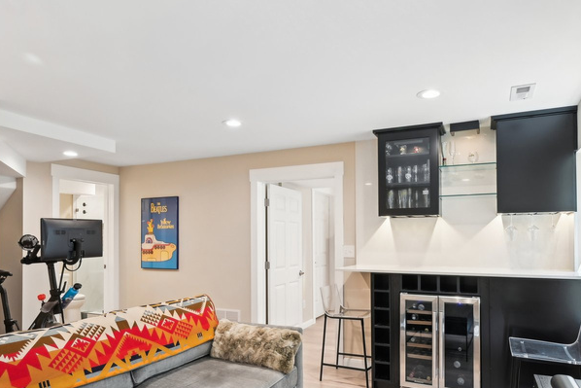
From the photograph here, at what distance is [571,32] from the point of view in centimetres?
219

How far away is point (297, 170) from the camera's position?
190 inches

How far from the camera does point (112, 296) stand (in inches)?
226

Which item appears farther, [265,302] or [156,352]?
[265,302]

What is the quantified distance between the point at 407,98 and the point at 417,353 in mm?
2104

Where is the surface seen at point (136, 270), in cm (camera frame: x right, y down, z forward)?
(-218, 112, 580)

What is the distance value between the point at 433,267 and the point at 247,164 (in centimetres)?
254

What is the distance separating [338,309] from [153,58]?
3000 millimetres

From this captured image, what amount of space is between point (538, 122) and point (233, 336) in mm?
3054

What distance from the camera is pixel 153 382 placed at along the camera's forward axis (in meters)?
2.42

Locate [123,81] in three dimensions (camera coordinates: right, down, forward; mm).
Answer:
(-1116, -735, 2895)

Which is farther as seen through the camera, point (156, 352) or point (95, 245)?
point (95, 245)

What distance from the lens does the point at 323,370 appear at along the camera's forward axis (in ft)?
13.5

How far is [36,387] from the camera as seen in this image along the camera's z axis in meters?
1.91

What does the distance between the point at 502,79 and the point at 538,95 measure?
0.52 meters

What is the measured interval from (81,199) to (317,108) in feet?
18.3

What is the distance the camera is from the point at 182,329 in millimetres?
2810

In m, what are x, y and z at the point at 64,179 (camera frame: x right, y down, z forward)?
(-2.80, -0.14, 5.23)

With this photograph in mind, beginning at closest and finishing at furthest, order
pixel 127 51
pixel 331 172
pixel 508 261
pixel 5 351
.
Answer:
pixel 5 351 < pixel 127 51 < pixel 508 261 < pixel 331 172

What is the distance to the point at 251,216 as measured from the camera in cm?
505

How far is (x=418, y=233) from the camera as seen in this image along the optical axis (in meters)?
4.14

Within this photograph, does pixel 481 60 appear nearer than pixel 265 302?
Yes

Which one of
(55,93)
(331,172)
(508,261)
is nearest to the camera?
(55,93)
